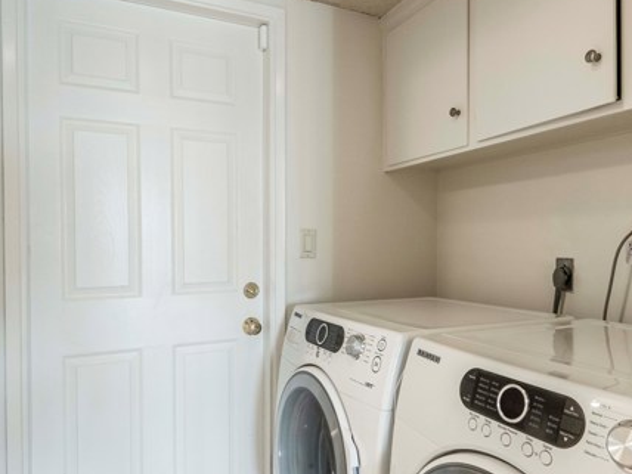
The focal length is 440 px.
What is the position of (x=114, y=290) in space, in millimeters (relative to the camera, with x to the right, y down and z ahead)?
(-720, 191, 1602)

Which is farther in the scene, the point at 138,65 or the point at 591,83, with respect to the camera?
the point at 138,65

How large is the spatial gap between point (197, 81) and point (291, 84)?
371 millimetres

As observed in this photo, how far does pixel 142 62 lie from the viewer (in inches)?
64.9

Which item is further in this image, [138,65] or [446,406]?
[138,65]

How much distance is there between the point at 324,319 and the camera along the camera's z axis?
1.39 metres

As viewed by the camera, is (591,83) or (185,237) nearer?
(591,83)

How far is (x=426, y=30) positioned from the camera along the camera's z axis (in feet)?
5.61

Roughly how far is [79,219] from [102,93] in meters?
0.45

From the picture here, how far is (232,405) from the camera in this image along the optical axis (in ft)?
5.76

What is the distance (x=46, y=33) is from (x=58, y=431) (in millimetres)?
1344

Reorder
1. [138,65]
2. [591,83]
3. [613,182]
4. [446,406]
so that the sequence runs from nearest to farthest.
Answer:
[446,406] < [591,83] < [613,182] < [138,65]

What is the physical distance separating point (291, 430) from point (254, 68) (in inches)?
54.6

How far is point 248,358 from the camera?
5.86 ft

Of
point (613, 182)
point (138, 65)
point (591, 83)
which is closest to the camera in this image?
point (591, 83)

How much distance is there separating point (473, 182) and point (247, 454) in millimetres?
1472

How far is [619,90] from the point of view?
3.54 ft

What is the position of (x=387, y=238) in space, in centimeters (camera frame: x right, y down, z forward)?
(33, 1, 199)

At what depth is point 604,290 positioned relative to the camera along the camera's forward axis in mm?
1377

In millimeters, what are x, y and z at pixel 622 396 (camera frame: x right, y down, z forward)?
(435, 226, 607)

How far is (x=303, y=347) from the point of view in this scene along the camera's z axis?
4.64 feet

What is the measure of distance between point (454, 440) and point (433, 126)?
120cm

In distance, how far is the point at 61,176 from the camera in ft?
5.03
